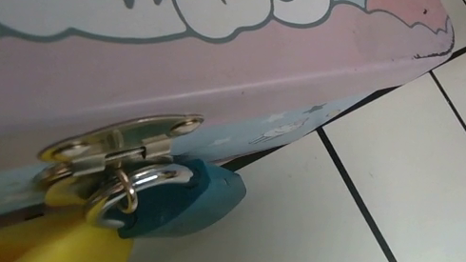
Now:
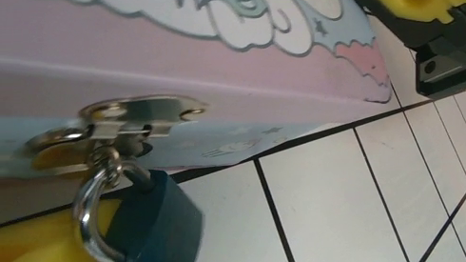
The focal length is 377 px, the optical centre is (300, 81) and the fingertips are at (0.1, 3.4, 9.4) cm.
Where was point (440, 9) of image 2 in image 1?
out of view
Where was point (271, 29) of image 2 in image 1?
[269, 0]
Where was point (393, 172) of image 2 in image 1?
out of view
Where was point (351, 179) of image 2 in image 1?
[433, 127]
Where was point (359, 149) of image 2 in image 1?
[439, 92]
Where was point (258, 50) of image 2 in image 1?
[250, 33]
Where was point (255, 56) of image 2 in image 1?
[246, 42]
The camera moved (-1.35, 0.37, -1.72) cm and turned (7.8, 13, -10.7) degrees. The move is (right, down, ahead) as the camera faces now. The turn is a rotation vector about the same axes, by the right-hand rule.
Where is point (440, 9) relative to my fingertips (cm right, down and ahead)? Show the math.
In image 1: out of view, so can't triangulate
Depth by eye ≈ 12.0 cm
Right of the camera = (x − centre x) × depth / focal length = (440 − 300) × 12.0 / 377 = 4.5 cm
Down from the camera = (y − centre y) × depth / focal length = (9 − 81) × 12.0 / 377 = -2.3 cm
Offset = (right, down, depth) − fingertips = (4.5, -2.3, 12.0) − (0.1, 3.4, 9.4) = (4.4, -5.7, 2.6) cm
Would closing now pinch that exact spot? no
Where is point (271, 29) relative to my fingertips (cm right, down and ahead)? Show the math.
In image 1: (269, 0)
Lens distortion: small
Without the rotation = (269, 0) rotated by (-7.8, -13, 10.7) degrees = (193, 38)
Parallax in x = 193 − 271 = -78 px
Pixels from centre = 193 − 300 = -107 px
Depth = (focal length × move right − pixels from centre × move ahead) / parallax = (377 × (-1.35) − (-107) × (-1.72)) / (-78) = (-508.95 − 184.04) / (-78) = -692.99 / (-78) = 8.9 cm
Right of the camera = (x − centre x) × depth / focal length = (271 − 300) × 8.9 / 377 = -0.7 cm
Down from the camera = (y − centre y) × depth / focal length = (29 − 81) × 8.9 / 377 = -1.2 cm
Offset = (right, down, depth) − fingertips = (-0.7, -1.2, 8.9) − (0.1, 3.4, 9.4) = (-0.8, -4.6, -0.5) cm
Would closing now pinch that exact spot? no
